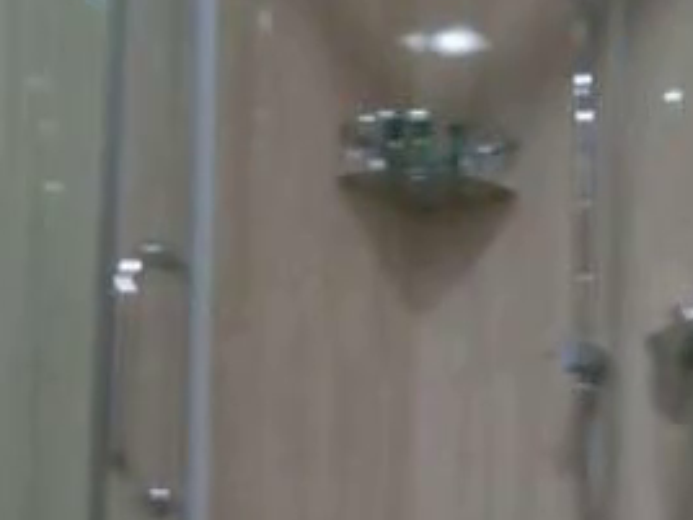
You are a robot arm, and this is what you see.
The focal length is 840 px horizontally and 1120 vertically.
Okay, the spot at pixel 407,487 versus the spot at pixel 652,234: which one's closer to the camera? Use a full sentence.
Comparing the spot at pixel 407,487 with the spot at pixel 652,234, the nearer to the camera is the spot at pixel 652,234.

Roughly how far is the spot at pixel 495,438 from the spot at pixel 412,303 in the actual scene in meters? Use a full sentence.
The estimated distance from the spot at pixel 412,303 to the spot at pixel 495,438 is 0.26 meters.

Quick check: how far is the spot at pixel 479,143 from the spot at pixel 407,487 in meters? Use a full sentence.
Measured in 3D, the distance from the spot at pixel 479,143 to the spot at pixel 407,487 is 0.48 meters.

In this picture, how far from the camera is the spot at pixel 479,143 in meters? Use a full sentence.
Looking through the camera, the spot at pixel 479,143 is about 1.46 meters away.

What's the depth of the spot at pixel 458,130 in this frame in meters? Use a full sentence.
In this image, the depth of the spot at pixel 458,130 is roughly 1.46 meters.

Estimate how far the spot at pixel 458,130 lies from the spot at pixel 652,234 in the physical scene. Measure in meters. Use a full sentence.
Between the spot at pixel 652,234 and the spot at pixel 458,130, the distance is 0.37 meters.

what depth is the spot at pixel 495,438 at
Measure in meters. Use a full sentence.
The distance between the lens and the spot at pixel 495,438 is 1.42 meters.

